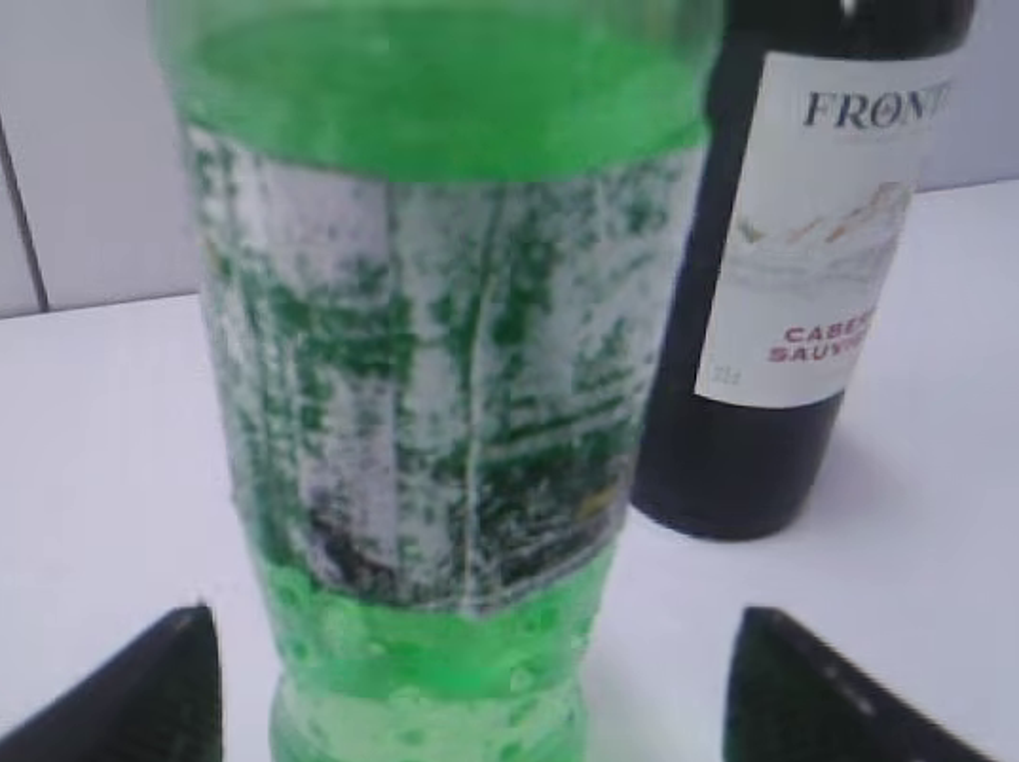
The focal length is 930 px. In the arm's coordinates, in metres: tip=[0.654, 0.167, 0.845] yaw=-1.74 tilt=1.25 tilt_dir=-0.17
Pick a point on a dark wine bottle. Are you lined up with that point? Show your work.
Dark wine bottle: pixel (832, 90)
Where the gripper would land if lowered straight down: below the picture
Gap right in the picture ≈ 0.072 m
Gap up in the picture ≈ 0.118 m
Picture right, in the arm's axes = (cos(yaw), sin(yaw)) = (cos(-1.74), sin(-1.74)) = (-0.168, -0.986)
Picture up, in the arm's axes = (-sin(yaw), cos(yaw)) = (0.986, -0.168)
Move = gap right × picture right + gap up × picture up = 0.072 × (-0.168, -0.986) + 0.118 × (0.986, -0.168) = (0.104, -0.091) m
Goal = tip + move = (0.654, 0.167) + (0.104, -0.091) = (0.758, 0.076) m
Distance to move = √(0.104² + (-0.091)²) = 0.138 m
Lined up (within 0.02 m)? 0.138 ≥ 0.02, so no
